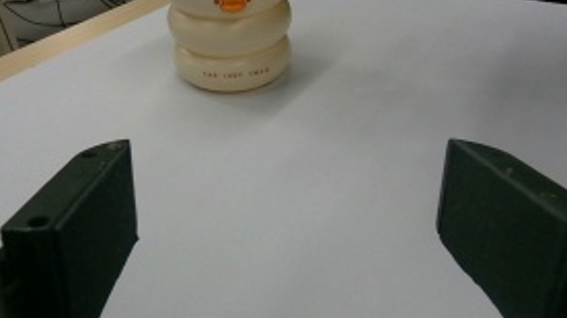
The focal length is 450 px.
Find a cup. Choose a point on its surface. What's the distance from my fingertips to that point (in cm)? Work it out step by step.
Where the fingertips would meet: pixel (290, 165), depth: about 11.4 cm
Cup: pixel (229, 11), depth: about 31.9 cm
Ahead = object depth - fingertip depth = 31.9 - 11.4 = 20.5 cm
Right of the fingertips: about -2.6 cm
Down from the fingertips: about -9.7 cm
Straight-line distance = sqrt(ahead^2 + right^2 + down^2) = sqrt(20.5^2 + (-2.6)^2 + (-9.7)^2) = 22.8 cm
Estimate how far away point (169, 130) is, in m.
0.334
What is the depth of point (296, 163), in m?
0.300
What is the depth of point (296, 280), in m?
0.228
